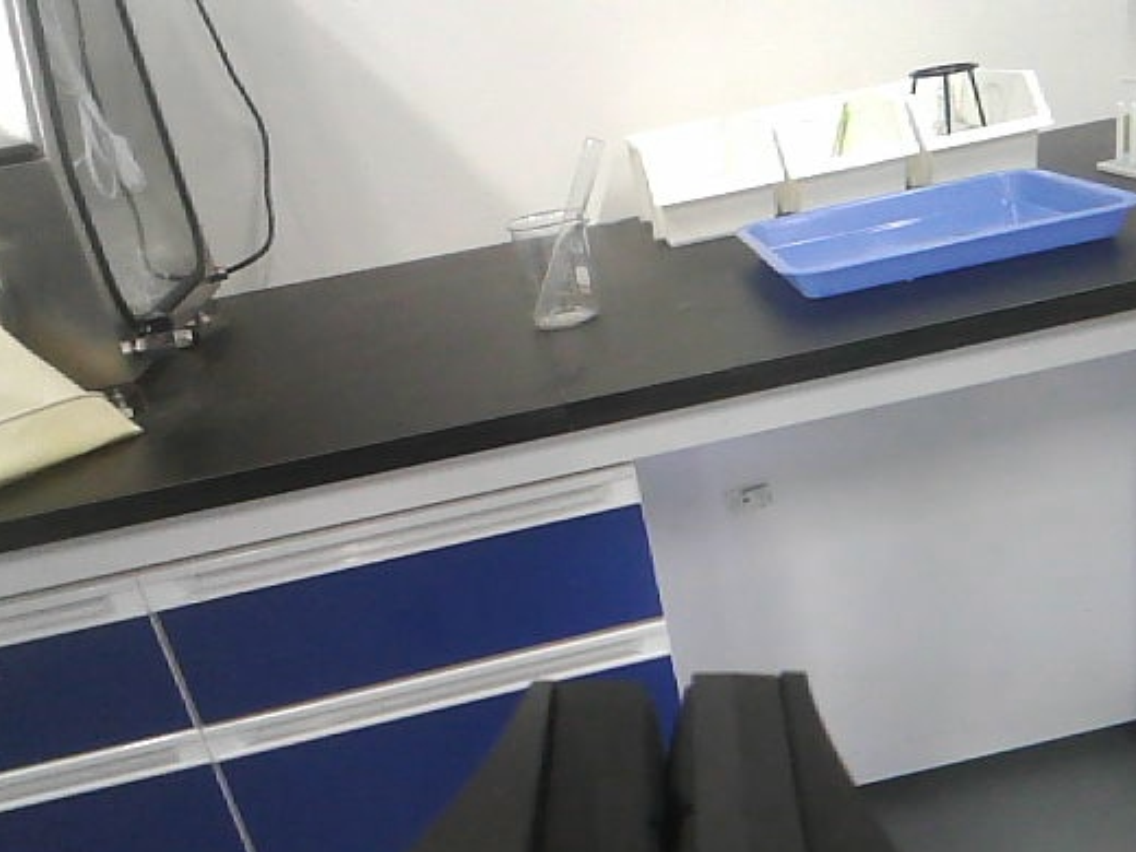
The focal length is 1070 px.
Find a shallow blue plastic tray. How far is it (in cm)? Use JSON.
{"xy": [881, 230], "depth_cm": 113.1}
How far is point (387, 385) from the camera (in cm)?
93.5
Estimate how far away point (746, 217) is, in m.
1.25
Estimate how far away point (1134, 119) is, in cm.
116.0
